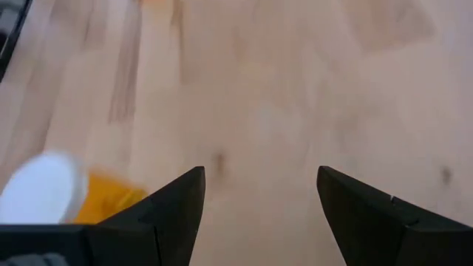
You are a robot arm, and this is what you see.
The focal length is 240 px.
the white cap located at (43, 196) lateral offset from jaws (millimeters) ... 101 to the left
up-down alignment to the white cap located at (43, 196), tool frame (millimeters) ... 10 down
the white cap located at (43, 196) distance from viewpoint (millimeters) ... 110
